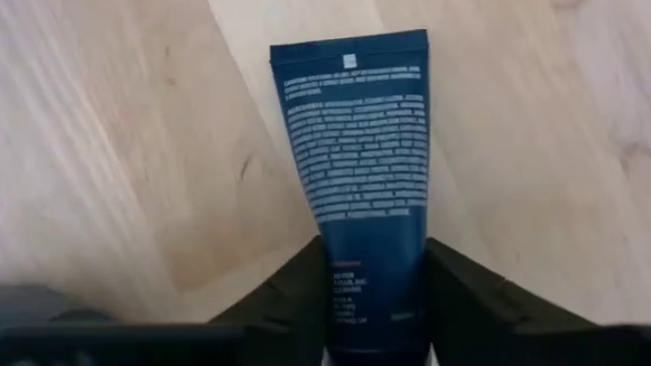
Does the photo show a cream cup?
Nope.
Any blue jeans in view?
Nope.
